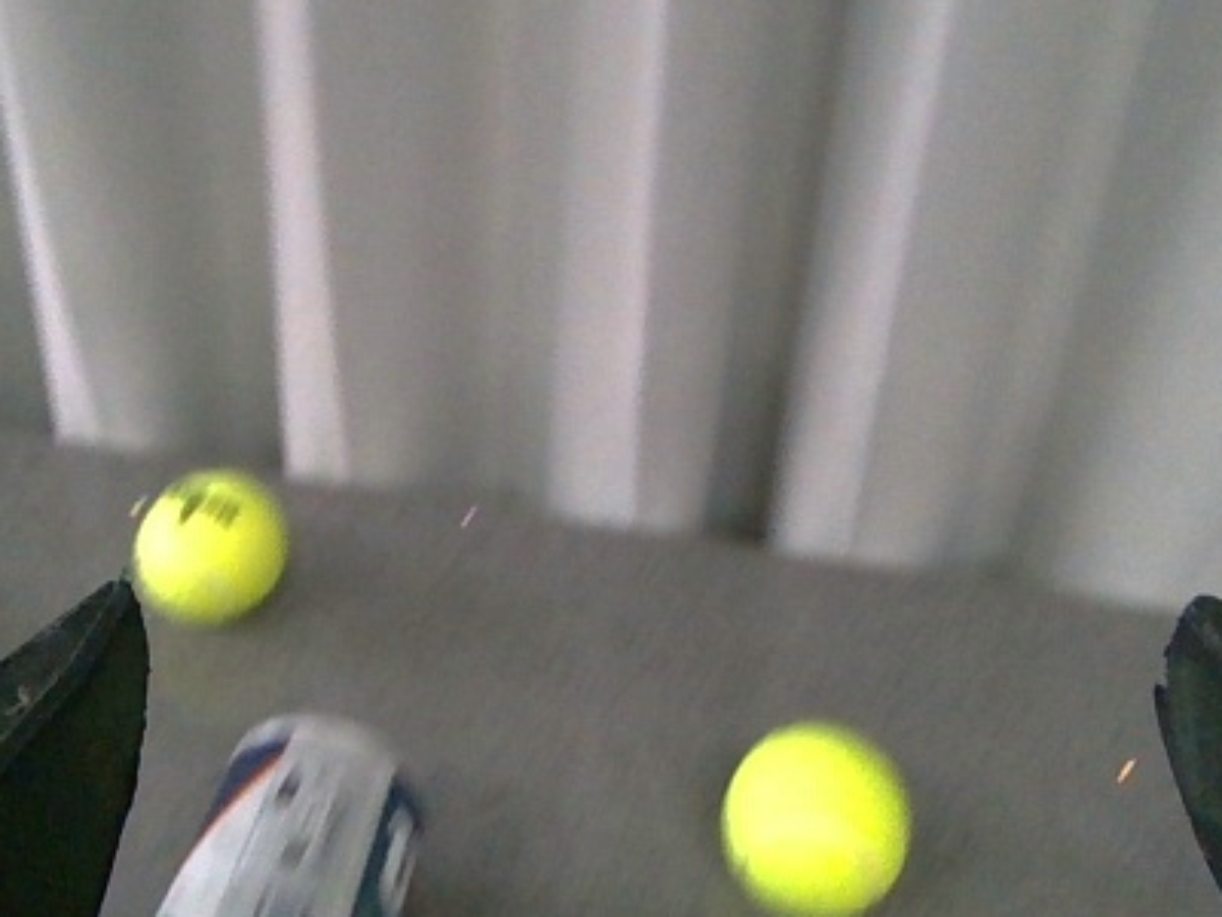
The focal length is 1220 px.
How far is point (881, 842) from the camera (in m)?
0.44
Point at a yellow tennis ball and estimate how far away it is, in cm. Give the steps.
Location: (817, 802)
Endpoints: (773, 911), (860, 736)
Apparent size = √((860 − 773)² + (911 − 736)²) = 195 px
Physical size ≈ 7.3 cm
Depth = focal length × physical size / apparent size = 1220 × 7.3 / 195 = 45.7 cm
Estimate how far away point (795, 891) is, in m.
0.44
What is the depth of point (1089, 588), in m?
0.66
